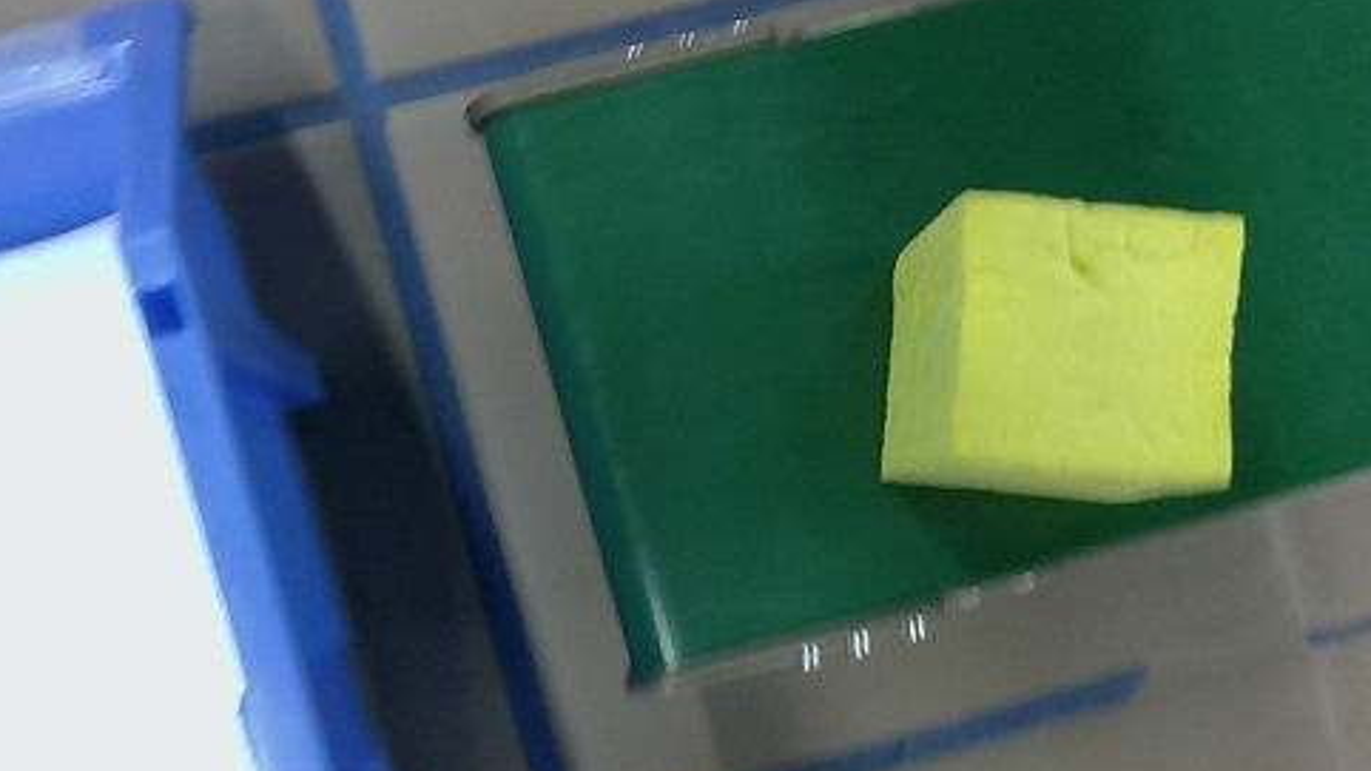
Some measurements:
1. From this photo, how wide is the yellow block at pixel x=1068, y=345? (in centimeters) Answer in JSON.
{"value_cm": 7.6}
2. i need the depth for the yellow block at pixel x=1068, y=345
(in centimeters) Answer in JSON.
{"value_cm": 29.5}
